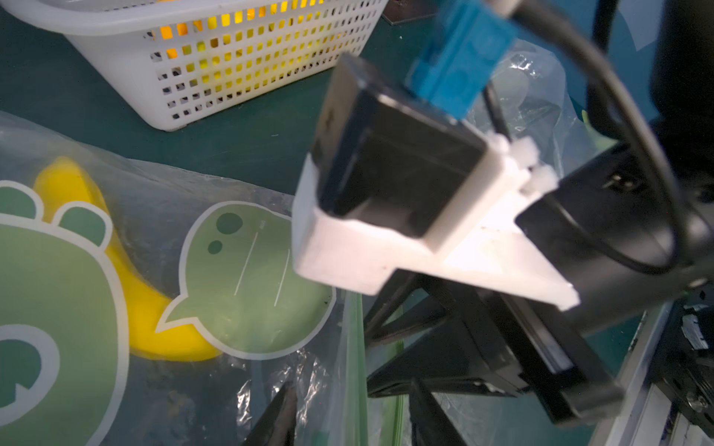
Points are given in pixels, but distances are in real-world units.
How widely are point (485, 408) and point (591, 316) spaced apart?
0.15 metres

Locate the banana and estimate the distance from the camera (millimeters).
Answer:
(143,309), 141 millimeters

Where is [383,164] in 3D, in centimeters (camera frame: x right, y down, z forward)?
(0.6, -1.3, 5.1)

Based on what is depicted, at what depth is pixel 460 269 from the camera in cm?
6.7

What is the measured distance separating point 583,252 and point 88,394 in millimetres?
232

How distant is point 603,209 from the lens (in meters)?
0.09

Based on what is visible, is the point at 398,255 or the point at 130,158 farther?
the point at 130,158

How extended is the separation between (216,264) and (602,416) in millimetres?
195

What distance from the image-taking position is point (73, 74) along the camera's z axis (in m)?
0.23

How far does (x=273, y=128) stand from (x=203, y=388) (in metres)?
0.21

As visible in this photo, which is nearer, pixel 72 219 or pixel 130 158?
pixel 72 219

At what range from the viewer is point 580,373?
7.7 centimetres

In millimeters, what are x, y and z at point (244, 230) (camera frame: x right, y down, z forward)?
(-80, -1, 182)

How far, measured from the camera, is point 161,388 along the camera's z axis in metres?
0.15

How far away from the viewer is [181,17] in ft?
0.50

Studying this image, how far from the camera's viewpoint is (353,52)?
30.8cm

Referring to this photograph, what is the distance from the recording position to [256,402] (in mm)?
161

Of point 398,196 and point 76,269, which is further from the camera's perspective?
point 76,269
